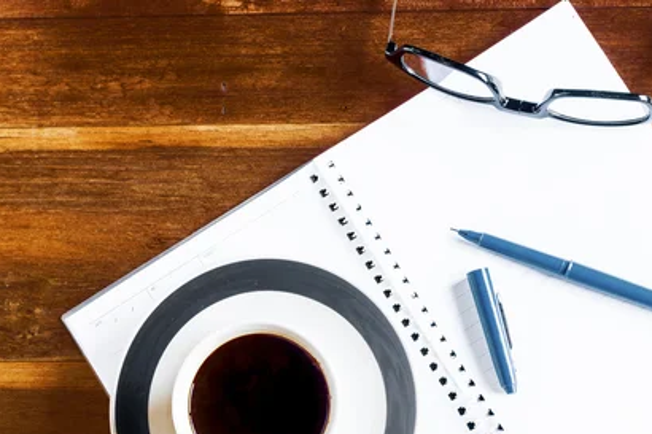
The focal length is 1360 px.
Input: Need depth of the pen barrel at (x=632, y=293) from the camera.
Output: It's 678 mm away.
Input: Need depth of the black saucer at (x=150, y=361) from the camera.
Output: It's 643 mm away.
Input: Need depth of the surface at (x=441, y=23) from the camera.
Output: It's 705 mm away.
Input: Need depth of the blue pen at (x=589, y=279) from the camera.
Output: It's 677 mm away.
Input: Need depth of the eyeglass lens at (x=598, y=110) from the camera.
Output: It's 692 mm away.
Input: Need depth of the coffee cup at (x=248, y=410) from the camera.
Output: It's 635 mm away.
